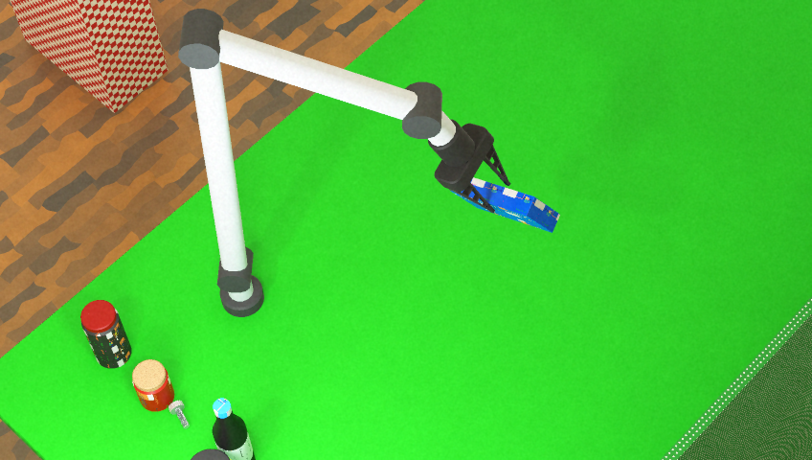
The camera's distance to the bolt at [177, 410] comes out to 3.00 m.
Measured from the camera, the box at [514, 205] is 2.76 m away.
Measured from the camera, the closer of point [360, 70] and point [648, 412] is point [648, 412].
